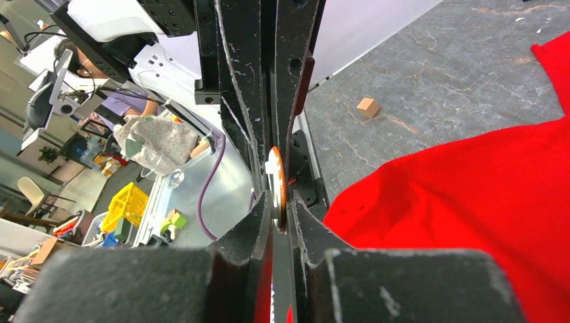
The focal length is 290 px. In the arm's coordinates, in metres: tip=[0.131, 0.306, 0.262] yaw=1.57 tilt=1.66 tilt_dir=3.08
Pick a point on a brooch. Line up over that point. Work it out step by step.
Brooch: at (277, 179)
Where the gripper would land: (423, 321)
Offset right in the picture ≈ 0.007 m (measured in the arm's xy plane; from this camera angle, the point appears left of the landing spot)
Offset up in the picture ≈ -0.002 m
Picture right, in the arm's axes = (cos(yaw), sin(yaw)) = (cos(1.57), sin(1.57)) = (0.001, 1.000)
Picture up, in the arm's axes = (-sin(yaw), cos(yaw)) = (-1.000, 0.001)
Move = offset right × picture right + offset up × picture up = 0.007 × (0.001, 1.000) + (-0.002) × (-1.000, 0.001) = (0.002, 0.007) m
Goal = tip + move = (0.131, 0.306) + (0.002, 0.007) = (0.133, 0.313) m
Distance to move = √(0.002² + 0.007²) = 0.007 m
Lined up before the move (within 0.02 m)? 0.007 < 0.02, so yes
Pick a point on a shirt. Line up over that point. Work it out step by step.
Shirt: at (471, 208)
Where the gripper would land: (423, 321)
Offset right in the picture ≈ 0.088 m
Offset up in the picture ≈ 0.100 m
Picture right, in the arm's axes = (cos(yaw), sin(yaw)) = (cos(1.57), sin(1.57)) = (0.001, 1.000)
Picture up, in the arm's axes = (-sin(yaw), cos(yaw)) = (-1.000, 0.001)
Move = offset right × picture right + offset up × picture up = 0.088 × (0.001, 1.000) + 0.100 × (-1.000, 0.001) = (-0.100, 0.088) m
Goal = tip + move = (0.131, 0.306) + (-0.100, 0.088) = (0.031, 0.394) m
Distance to move = √((-0.100)² + 0.088²) = 0.133 m
Lined up before the move (within 0.02 m)? 0.133 ≥ 0.02, so no
